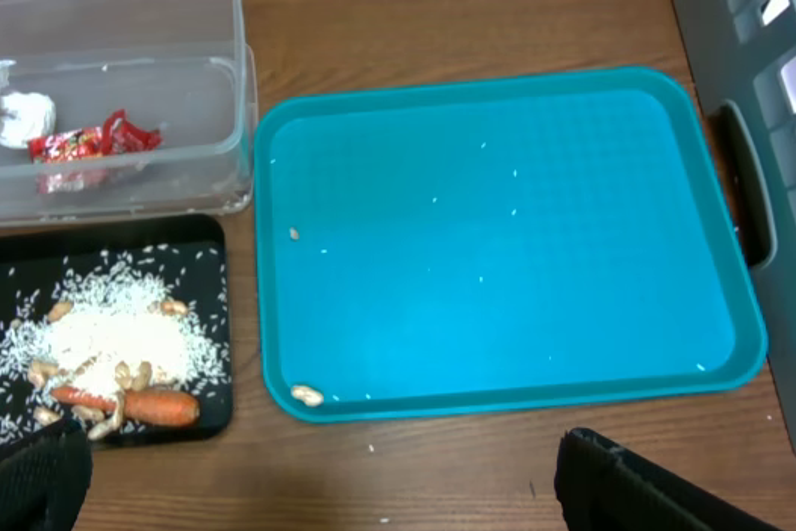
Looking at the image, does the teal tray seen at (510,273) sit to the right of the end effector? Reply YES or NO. YES
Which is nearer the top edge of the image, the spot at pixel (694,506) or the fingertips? the fingertips
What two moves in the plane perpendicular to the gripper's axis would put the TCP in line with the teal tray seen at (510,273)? 16.2 cm right, 11.8 cm down
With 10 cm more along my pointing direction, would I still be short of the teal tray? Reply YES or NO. YES
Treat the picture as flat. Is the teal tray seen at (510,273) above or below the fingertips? above
